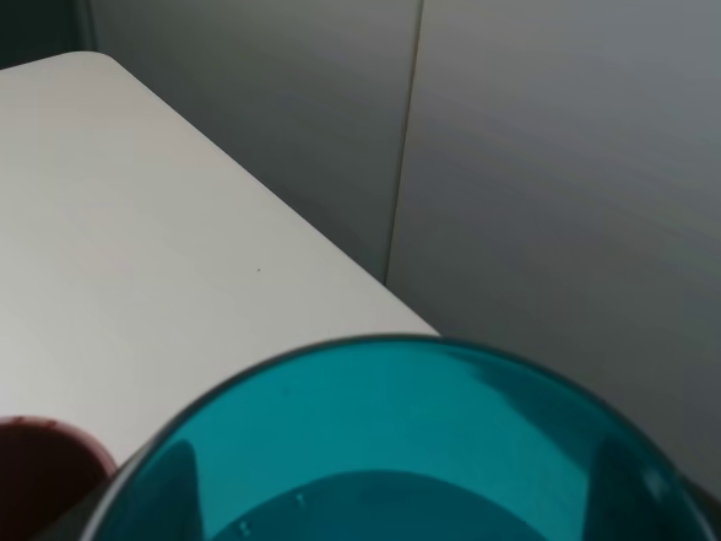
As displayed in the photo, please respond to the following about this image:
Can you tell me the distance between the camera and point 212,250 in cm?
43.0

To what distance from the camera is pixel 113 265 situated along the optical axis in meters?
0.422

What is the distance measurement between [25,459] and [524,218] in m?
0.337

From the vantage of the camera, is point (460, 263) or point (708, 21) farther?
point (460, 263)

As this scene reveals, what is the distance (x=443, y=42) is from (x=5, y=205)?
0.933ft

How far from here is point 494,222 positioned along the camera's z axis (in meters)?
0.511

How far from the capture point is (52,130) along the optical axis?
0.506 meters

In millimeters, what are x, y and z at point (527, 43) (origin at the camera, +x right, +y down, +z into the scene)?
(95, -128, 423)

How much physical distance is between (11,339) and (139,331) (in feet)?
0.204

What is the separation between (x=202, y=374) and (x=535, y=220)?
0.234 metres

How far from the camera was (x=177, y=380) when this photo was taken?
0.374 m

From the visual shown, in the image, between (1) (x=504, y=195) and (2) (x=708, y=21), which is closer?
(2) (x=708, y=21)

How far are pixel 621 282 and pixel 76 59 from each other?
0.417 metres

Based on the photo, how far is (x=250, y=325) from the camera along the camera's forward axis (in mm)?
399

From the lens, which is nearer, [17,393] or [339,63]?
[17,393]

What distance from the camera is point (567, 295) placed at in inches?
19.44

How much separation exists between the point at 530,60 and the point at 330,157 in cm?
22.8

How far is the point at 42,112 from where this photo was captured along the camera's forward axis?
1.704 feet

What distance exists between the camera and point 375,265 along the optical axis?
0.651m

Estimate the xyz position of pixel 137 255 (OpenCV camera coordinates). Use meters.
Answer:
(-0.126, -0.008, 0.426)

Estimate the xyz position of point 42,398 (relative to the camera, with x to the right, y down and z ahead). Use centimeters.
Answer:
(-15.2, 6.1, 36.2)
